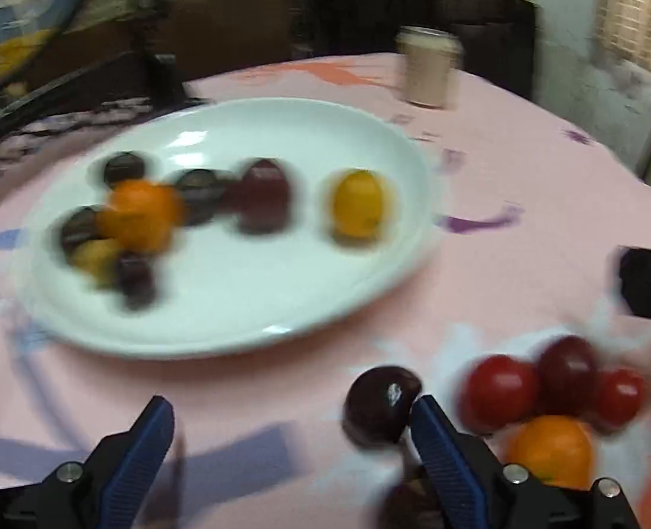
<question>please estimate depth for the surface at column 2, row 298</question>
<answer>~17.0 centimeters</answer>
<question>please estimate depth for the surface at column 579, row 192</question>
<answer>~25.9 centimeters</answer>
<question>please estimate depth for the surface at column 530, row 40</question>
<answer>~118.3 centimeters</answer>
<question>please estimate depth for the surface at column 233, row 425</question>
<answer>~12.8 centimeters</answer>
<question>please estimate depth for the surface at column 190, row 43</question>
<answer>~86.1 centimeters</answer>
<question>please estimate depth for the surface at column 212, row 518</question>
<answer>~10.1 centimeters</answer>
